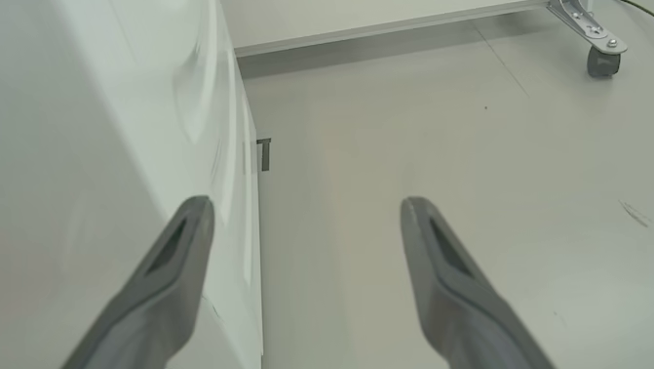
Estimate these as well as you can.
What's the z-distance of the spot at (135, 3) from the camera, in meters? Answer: 0.289 m
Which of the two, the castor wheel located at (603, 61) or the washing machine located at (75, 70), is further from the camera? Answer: The castor wheel
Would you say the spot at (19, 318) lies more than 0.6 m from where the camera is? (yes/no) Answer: No
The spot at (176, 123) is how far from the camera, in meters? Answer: 0.336 m
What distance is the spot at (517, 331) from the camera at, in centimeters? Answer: 7.7 cm
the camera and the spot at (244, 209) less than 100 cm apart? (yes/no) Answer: Yes
